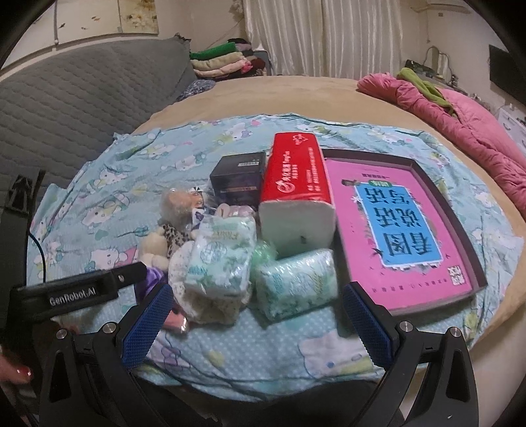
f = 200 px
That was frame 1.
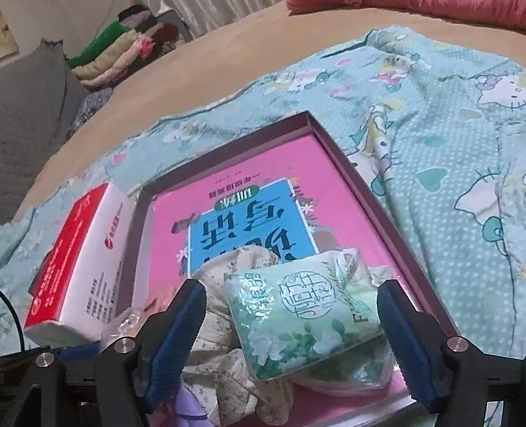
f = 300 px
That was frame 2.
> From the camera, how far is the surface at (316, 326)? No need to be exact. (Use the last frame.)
It's roughly 12 cm from the lens.
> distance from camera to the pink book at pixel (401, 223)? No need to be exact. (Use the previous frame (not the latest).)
It's 25 cm away.
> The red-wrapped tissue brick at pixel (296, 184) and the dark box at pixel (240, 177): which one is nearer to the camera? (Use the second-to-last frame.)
The red-wrapped tissue brick is closer.
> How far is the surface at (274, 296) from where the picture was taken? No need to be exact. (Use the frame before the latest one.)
17 cm from the camera.
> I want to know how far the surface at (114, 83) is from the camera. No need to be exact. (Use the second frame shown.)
Somewhere near 166 cm.
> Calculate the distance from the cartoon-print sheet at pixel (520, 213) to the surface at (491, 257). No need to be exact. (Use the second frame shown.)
Roughly 5 cm in a straight line.
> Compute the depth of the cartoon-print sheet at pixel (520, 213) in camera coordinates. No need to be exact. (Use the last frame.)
Roughly 16 cm from the viewpoint.
